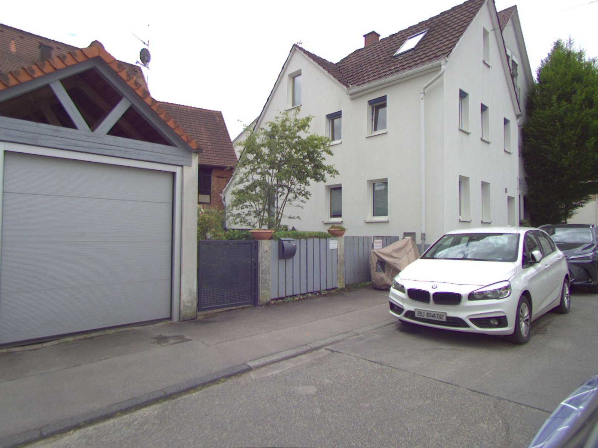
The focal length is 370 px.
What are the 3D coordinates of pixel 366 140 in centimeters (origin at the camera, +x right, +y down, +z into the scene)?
(214, -254, 1192)

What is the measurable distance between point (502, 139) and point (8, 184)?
46.1 ft

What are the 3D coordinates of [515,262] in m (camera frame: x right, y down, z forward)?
(3.26, 0.56, 5.84)

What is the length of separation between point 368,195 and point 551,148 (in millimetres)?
12280

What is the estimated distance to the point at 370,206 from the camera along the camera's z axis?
39.3ft

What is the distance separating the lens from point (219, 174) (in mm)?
29516

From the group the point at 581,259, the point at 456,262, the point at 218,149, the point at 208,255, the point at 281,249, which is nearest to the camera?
the point at 456,262

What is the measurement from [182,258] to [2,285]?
7.97ft

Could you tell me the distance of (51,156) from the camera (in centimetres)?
481

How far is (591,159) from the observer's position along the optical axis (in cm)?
1784

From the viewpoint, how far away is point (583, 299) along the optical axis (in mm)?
8200

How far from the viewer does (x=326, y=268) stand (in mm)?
8593

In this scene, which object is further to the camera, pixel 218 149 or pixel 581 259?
pixel 218 149

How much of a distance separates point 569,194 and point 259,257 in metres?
19.0

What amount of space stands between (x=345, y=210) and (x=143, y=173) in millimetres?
7817

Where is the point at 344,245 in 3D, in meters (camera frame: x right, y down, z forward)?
(1.09, 0.51, 9.09)

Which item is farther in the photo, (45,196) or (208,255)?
(208,255)

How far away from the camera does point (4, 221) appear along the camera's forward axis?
4340mm

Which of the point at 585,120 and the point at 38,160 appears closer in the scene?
the point at 38,160

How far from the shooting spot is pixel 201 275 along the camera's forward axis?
6.34m

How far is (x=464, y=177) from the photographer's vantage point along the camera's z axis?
36.1 feet

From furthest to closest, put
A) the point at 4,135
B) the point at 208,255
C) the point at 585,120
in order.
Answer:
the point at 585,120 > the point at 208,255 > the point at 4,135

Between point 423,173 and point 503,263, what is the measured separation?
5385 millimetres
